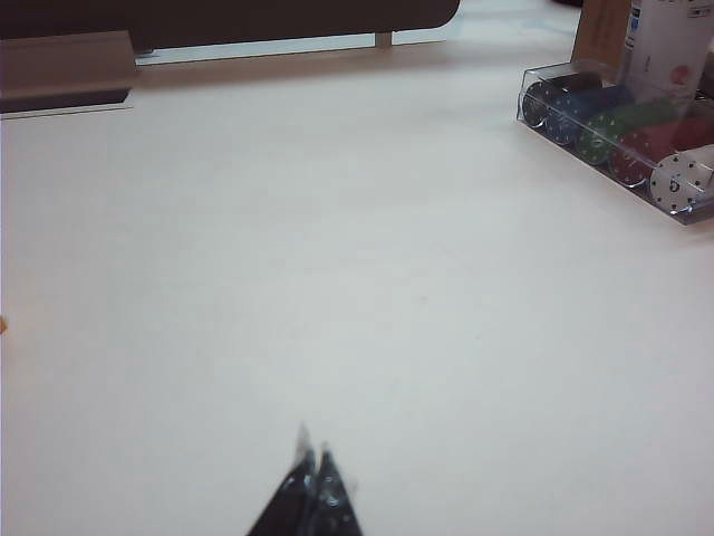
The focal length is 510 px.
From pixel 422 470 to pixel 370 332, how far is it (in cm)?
8.5

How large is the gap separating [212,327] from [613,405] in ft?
0.70

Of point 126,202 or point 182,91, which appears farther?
point 182,91

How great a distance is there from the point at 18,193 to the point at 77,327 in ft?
0.65

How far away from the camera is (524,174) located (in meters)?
0.42

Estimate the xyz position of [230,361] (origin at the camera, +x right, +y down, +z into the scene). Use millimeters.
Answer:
(-71, 50, 270)

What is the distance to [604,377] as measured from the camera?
254mm

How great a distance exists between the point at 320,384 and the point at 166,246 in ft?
0.56

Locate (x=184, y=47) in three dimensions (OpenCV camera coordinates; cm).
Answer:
(-23.0, -28.2, 65.7)

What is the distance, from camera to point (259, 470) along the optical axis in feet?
0.72

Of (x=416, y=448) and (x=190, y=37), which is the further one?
(x=190, y=37)

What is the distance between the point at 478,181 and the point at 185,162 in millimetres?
258

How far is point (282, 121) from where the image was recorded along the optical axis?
1.720ft

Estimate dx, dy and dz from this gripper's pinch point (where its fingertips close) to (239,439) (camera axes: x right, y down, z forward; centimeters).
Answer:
(-4.8, 4.2, 13.7)

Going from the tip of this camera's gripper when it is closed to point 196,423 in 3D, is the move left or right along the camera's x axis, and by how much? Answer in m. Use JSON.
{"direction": "left", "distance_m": 0.070}

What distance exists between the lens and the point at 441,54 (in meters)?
0.69

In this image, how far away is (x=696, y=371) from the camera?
256 millimetres

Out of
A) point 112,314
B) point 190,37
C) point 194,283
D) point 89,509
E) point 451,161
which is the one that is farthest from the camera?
point 190,37

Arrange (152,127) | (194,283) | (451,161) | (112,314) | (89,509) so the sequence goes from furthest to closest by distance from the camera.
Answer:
1. (152,127)
2. (451,161)
3. (194,283)
4. (112,314)
5. (89,509)

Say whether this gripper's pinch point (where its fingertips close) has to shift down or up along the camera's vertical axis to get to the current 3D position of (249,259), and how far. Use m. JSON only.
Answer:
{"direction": "up", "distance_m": 0.042}

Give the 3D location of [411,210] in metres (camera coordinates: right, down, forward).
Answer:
(0.036, -0.042, 0.382)

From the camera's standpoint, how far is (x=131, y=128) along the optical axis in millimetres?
518

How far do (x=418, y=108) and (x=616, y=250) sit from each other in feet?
0.91

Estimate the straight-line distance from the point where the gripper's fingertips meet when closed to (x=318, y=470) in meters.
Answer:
0.004

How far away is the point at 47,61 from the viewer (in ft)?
2.02

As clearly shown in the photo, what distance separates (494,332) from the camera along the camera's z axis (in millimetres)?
281

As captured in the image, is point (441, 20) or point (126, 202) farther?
point (441, 20)
